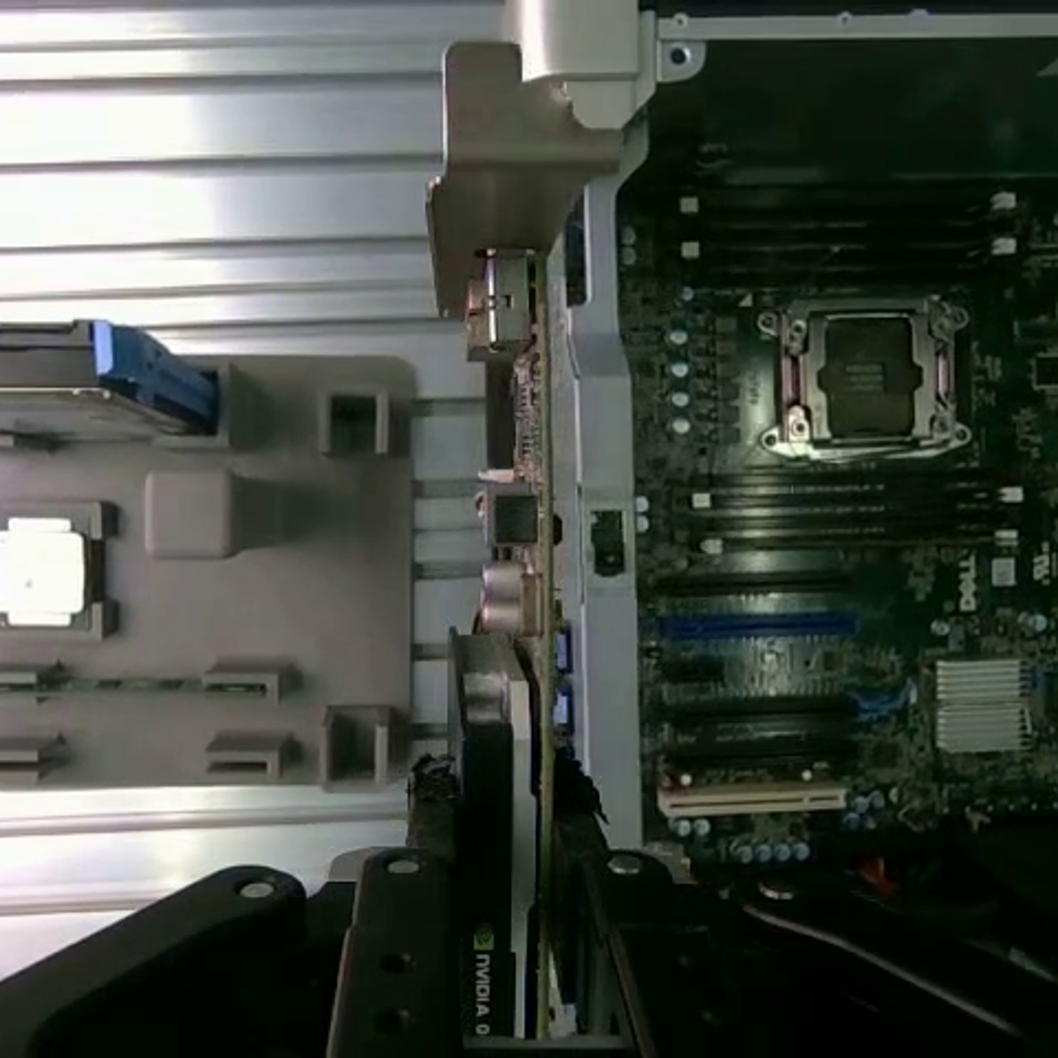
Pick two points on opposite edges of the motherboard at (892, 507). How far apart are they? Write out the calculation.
Real span ~ 30.7 cm
Edges: (892, 186), (892, 827)
Span in pixels = 827 - 186 = 641 px
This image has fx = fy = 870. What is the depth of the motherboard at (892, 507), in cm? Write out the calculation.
Depth = focal length * real span / span in pixels = 870 * 30.7 / 641 = 41.7 cm
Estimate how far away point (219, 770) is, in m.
0.404
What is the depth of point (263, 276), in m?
0.422
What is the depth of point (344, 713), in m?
0.414
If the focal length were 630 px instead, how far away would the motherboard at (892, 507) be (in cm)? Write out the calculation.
Depth = focal length * real span / span in pixels = 630 * 30.7 / 641 = 30.2 cm
